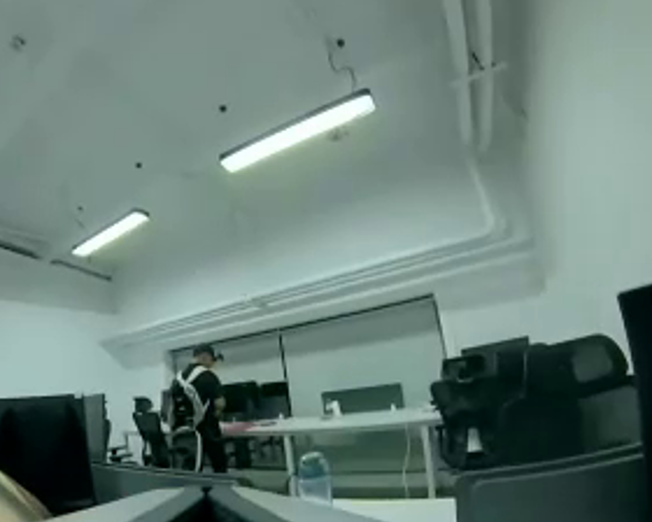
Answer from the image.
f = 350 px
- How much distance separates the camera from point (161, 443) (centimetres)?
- 321.5cm
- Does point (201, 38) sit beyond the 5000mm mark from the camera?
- No
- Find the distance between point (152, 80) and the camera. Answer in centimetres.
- 238.9cm
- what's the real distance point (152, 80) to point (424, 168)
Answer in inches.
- 103.5in
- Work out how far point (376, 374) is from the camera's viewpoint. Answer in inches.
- 146.2in
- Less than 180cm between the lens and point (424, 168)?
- No
